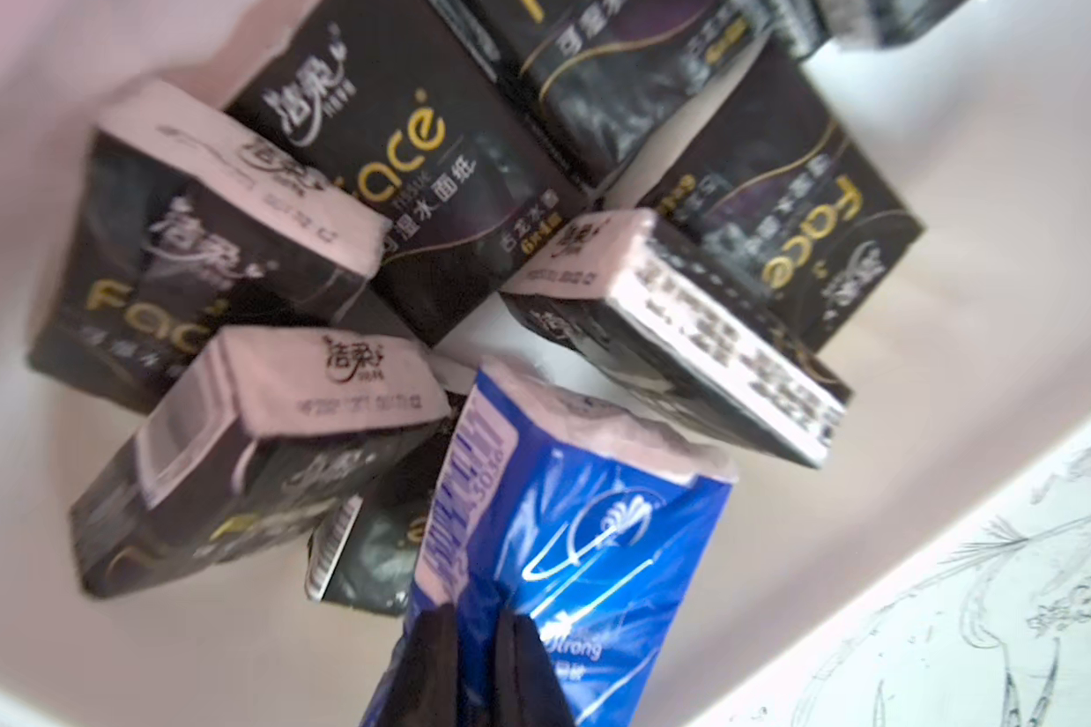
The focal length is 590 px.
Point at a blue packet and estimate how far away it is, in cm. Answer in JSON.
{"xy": [580, 501], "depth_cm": 9.0}
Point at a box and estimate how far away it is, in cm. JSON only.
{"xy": [298, 410], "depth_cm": 9.4}
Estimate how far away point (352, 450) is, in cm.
10.4
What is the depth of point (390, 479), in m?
0.14
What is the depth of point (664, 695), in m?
0.13
